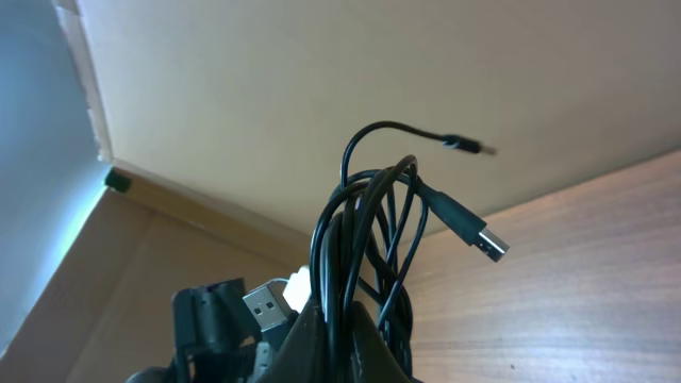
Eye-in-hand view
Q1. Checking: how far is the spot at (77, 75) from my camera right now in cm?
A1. Approx. 65.2 centimetres.

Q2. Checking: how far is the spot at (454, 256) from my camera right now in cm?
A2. Approx. 70.1 centimetres.

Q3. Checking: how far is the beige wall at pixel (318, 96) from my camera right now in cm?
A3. Approx. 51.9 centimetres.

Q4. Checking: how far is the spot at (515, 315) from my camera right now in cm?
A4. Approx. 51.6 centimetres.

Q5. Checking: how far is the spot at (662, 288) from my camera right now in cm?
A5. Approx. 36.8 centimetres.

